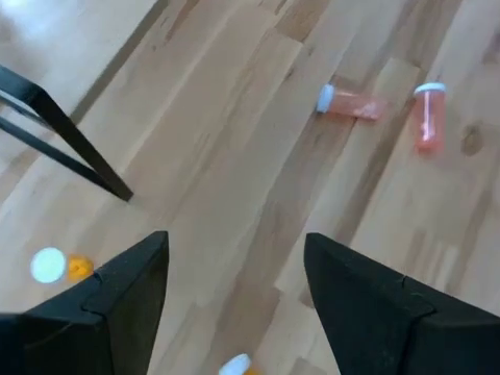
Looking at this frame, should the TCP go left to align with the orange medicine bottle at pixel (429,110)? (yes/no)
No.

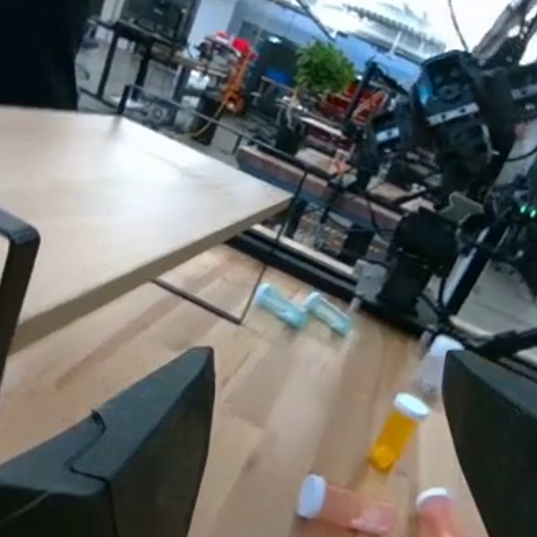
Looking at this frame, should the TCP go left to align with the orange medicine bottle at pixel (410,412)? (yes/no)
No.

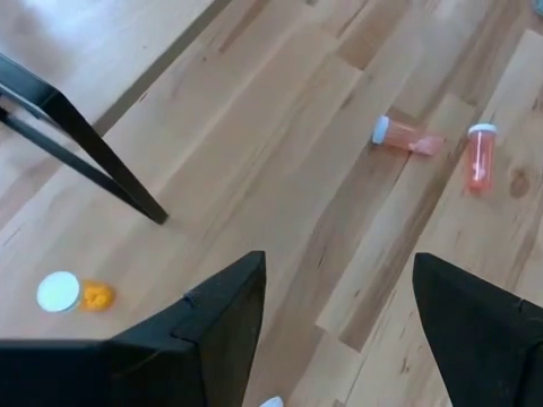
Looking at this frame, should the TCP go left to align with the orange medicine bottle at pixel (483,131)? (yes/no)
No.

